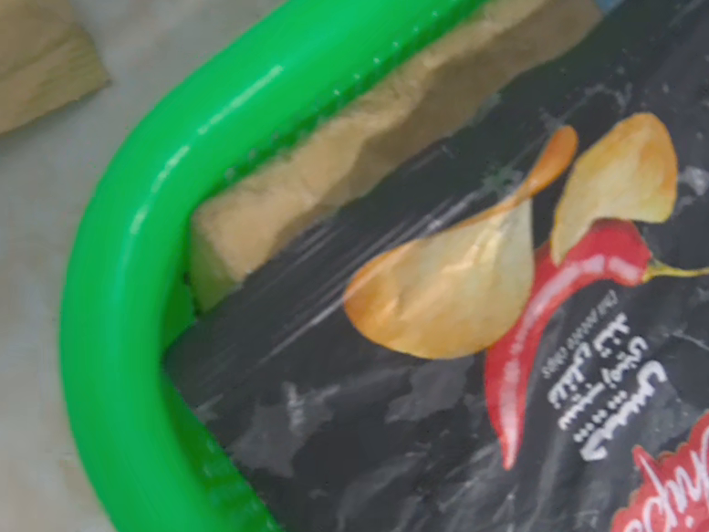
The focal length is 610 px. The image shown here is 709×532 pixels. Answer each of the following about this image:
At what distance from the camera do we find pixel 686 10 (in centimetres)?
16.3

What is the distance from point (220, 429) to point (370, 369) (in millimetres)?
35

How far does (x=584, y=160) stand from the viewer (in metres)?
0.15

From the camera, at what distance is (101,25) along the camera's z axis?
213 millimetres

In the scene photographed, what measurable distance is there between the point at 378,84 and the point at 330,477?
0.291 ft

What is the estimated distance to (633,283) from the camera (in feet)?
0.50

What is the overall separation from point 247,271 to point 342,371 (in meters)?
0.03

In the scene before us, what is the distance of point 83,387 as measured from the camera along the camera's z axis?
0.12 m

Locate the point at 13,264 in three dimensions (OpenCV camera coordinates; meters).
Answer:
(-0.114, 0.000, 0.193)

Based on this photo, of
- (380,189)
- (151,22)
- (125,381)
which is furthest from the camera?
(151,22)

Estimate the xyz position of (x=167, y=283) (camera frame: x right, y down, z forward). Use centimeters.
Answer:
(-4.2, 0.4, 13.4)

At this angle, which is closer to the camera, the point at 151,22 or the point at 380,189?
the point at 380,189

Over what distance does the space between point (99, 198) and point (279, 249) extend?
0.04 metres

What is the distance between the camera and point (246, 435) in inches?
5.03

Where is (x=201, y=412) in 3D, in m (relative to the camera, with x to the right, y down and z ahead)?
(-0.033, 0.030, 0.127)

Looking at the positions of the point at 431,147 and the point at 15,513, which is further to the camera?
the point at 15,513

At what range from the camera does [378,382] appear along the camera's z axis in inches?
5.29

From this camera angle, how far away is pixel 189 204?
0.13 m

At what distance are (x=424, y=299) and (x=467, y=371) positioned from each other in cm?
1.8

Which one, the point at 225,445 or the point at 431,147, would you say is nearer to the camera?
the point at 225,445

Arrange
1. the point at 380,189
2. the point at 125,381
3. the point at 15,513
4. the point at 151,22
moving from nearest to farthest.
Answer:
the point at 125,381, the point at 380,189, the point at 15,513, the point at 151,22

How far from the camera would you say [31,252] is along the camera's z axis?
0.20m

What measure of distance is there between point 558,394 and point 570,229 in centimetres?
3.5
